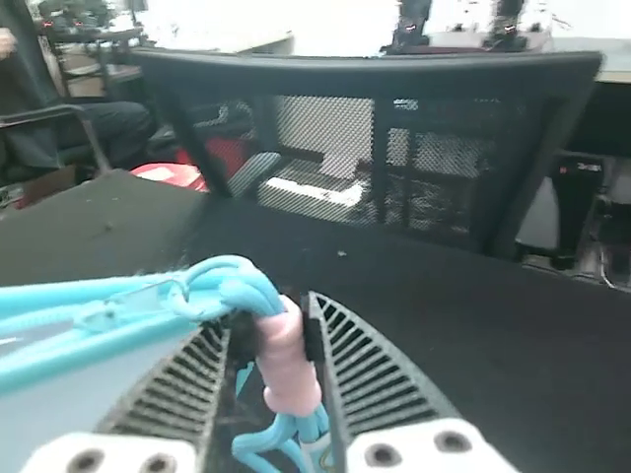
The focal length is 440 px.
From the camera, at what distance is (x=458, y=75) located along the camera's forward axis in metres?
0.370

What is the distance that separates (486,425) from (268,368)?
215mm

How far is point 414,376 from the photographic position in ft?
0.316

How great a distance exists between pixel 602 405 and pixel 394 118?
0.281 m

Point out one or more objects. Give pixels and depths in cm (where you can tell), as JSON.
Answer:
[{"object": "mesh office chair", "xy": [415, 188]}, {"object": "pink charm", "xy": [288, 366], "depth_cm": 13.5}]

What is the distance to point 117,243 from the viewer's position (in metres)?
0.499

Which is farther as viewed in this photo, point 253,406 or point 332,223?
point 332,223

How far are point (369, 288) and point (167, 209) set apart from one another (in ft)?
0.955

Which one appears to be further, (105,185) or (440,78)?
(105,185)

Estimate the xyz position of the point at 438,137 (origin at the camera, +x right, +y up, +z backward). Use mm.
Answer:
(109, 94, -420)

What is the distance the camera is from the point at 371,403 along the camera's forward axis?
9.2 cm

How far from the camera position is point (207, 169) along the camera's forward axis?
55.9 centimetres

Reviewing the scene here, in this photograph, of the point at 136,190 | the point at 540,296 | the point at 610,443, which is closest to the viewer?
the point at 610,443

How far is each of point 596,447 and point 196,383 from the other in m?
0.282

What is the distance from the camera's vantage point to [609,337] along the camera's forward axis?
344 mm

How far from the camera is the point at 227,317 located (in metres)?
0.127

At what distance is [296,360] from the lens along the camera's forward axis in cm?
13.5

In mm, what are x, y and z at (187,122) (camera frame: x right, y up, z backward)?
(-157, 133, -517)
